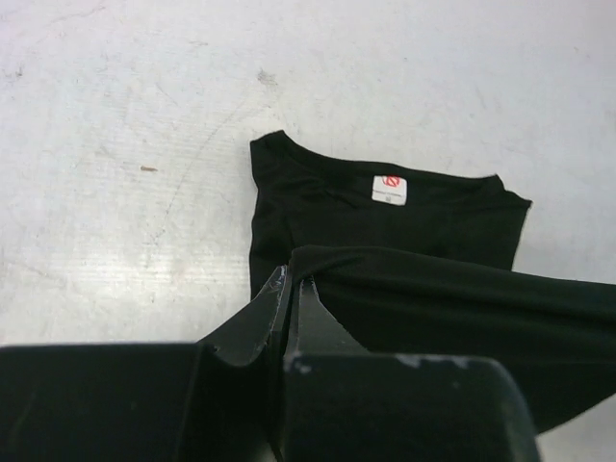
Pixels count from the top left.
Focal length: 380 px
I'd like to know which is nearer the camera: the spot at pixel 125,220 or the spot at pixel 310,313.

the spot at pixel 310,313

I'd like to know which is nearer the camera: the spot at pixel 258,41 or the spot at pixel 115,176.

the spot at pixel 115,176

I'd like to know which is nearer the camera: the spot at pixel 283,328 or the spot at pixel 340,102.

the spot at pixel 283,328

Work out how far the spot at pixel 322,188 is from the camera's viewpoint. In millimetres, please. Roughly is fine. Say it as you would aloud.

three hundred twenty-one millimetres

